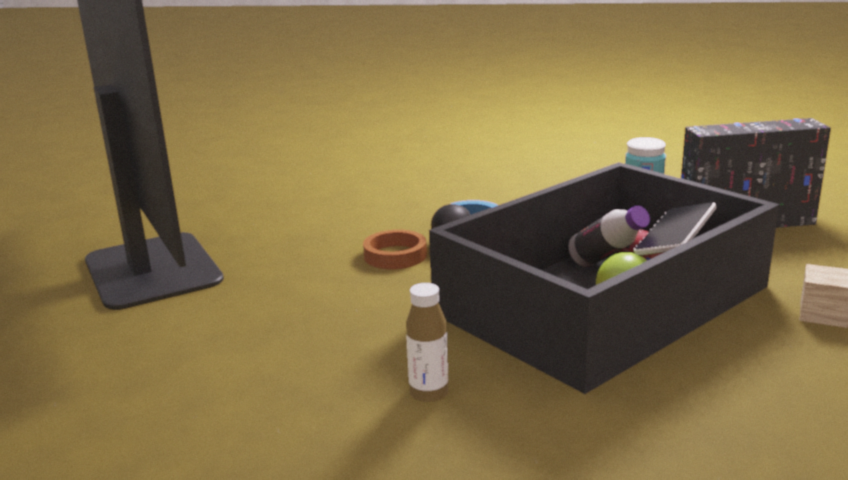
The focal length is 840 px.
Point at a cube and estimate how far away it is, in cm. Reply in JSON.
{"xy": [825, 296], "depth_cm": 103.4}
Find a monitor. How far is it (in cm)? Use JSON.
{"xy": [137, 167], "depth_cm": 115.0}
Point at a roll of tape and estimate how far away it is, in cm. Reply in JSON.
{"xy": [395, 240], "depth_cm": 132.0}
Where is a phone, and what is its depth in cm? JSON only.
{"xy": [675, 228], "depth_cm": 109.2}
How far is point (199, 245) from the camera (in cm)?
133.2
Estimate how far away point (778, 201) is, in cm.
131.3
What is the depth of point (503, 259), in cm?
97.5
